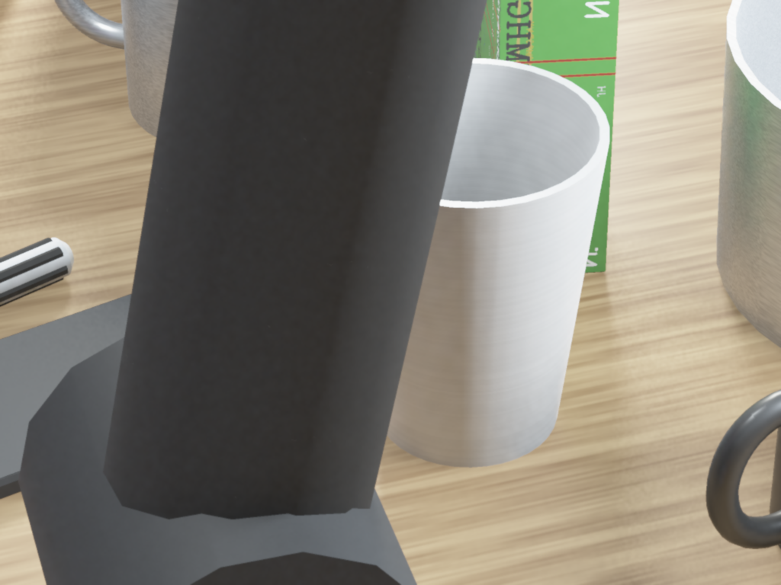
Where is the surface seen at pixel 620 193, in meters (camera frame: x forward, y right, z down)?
(1.000, 0.087, -0.038)

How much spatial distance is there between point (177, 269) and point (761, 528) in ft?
0.850

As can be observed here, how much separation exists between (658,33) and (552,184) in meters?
0.245

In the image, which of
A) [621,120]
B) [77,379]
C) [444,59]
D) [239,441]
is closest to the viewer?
[444,59]

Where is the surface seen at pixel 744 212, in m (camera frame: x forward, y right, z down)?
(0.914, 0.122, -0.028)

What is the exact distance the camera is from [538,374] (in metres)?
0.852

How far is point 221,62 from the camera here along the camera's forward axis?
58.7cm

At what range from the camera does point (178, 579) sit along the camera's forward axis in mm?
634

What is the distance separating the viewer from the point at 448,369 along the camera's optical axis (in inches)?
33.09

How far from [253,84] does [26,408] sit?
0.325 meters

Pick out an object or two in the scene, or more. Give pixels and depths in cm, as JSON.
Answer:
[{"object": "cup", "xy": [502, 270], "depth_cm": 81.2}]

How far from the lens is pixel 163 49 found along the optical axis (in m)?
1.005

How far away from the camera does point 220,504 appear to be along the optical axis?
64.4cm

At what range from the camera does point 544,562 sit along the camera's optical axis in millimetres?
832

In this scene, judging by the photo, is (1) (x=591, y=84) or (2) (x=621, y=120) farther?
(2) (x=621, y=120)

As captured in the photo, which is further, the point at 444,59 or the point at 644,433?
the point at 644,433

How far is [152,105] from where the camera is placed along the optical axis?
102.6cm

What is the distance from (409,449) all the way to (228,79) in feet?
1.005
